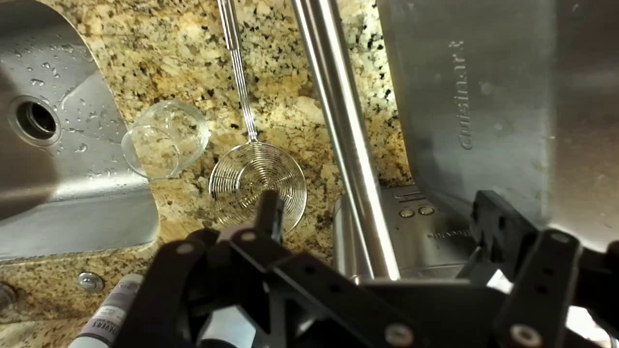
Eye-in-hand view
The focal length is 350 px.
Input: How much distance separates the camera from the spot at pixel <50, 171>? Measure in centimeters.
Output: 77.8 centimeters
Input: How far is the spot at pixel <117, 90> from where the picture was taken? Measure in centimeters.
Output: 49.3 centimeters
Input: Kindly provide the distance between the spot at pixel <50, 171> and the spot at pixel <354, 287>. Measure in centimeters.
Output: 90.5 centimeters
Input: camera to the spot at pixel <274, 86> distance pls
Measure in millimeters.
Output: 468 millimeters
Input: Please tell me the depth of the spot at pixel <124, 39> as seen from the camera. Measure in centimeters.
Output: 45.9 centimeters
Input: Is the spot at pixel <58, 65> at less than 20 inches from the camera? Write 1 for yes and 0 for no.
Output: 0
